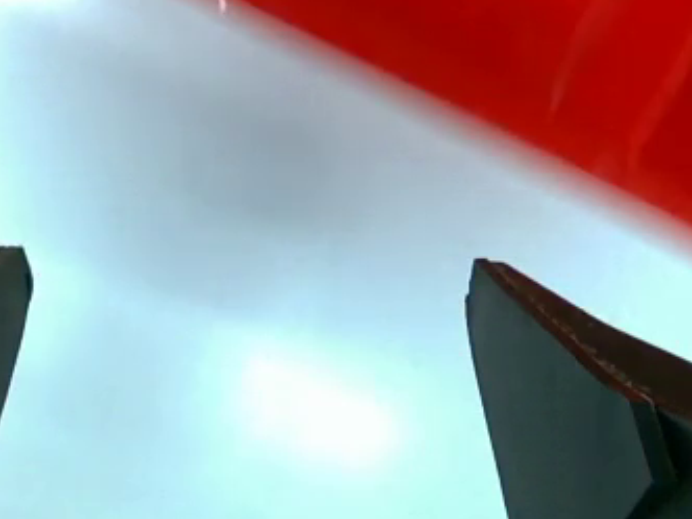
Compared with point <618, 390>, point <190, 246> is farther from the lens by 23.4 cm.
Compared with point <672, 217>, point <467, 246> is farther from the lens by 6.6 cm.
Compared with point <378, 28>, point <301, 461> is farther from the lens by 7.8 cm.
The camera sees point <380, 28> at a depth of 29.7 cm.
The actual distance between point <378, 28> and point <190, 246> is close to 11.2 cm.
